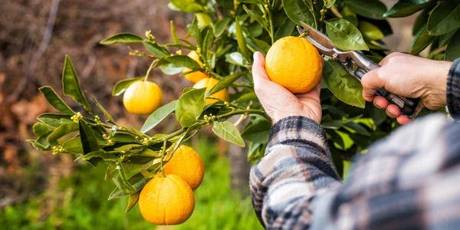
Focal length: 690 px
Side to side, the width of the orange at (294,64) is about 7.7 cm.
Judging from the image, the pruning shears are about 19.6 cm long.
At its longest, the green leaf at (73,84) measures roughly 8.5 cm.
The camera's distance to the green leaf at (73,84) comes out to 92.0 cm.
